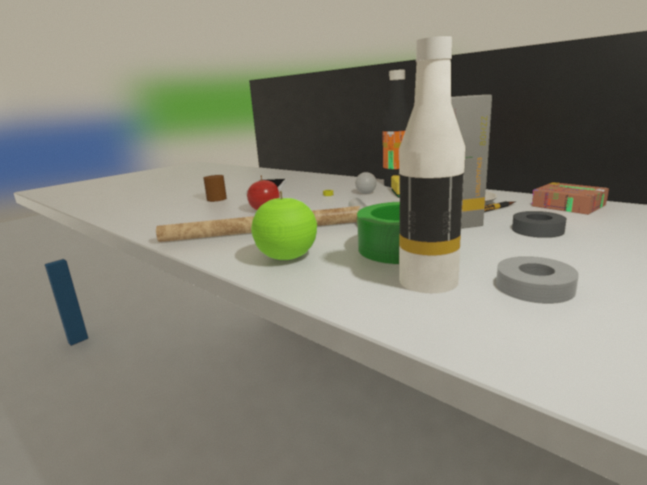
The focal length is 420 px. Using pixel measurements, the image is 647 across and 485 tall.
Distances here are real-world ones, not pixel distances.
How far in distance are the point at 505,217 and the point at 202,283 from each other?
17.83 inches

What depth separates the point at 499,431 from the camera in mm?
1207

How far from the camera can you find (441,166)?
0.371m

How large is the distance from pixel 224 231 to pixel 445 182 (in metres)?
0.359

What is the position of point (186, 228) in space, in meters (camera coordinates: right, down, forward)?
(-0.202, -0.021, 0.615)

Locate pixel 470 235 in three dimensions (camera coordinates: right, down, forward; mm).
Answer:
(199, -9, 567)

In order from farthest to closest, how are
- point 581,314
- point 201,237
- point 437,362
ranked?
point 201,237 → point 581,314 → point 437,362

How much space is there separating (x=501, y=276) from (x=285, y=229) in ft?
0.767

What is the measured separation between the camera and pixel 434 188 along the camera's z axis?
377 millimetres

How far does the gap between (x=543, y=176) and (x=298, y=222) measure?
0.769m

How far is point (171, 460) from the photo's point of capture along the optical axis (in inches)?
46.52

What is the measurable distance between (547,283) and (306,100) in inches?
48.20

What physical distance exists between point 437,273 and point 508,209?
33.8cm

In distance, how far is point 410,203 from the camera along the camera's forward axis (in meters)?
0.393

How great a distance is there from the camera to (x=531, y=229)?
54.3cm

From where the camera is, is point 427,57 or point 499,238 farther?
point 499,238

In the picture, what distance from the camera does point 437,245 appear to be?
39.5 centimetres

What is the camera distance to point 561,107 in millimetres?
934

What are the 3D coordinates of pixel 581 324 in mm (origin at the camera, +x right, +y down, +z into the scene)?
(211, 67, 343)

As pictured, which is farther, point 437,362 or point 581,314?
point 581,314

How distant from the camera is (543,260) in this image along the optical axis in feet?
1.389

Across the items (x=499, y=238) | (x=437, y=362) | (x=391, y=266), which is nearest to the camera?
(x=437, y=362)
